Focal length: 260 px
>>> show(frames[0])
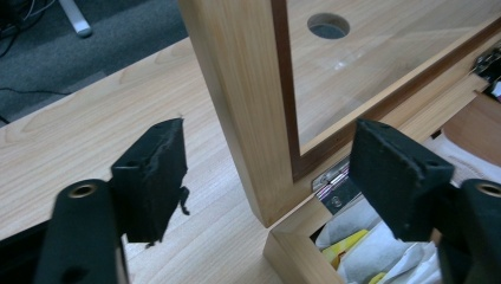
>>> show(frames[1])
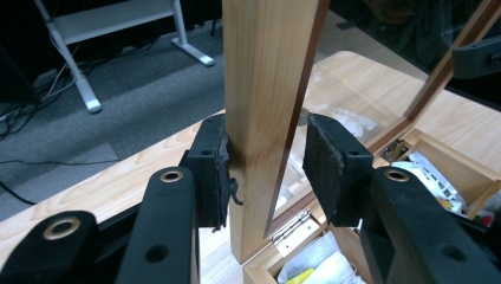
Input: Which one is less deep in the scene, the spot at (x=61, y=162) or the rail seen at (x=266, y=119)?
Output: the rail seen at (x=266, y=119)
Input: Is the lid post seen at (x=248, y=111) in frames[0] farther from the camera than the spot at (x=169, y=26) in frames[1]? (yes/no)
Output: no
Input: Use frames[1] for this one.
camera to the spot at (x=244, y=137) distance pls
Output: 8.6 cm
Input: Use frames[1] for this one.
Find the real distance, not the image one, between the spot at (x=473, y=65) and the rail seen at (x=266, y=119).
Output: 18.8 cm
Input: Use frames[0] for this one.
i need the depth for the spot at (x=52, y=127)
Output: 22.9 cm
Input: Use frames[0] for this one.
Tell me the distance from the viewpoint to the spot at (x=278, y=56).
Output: 7.3 cm
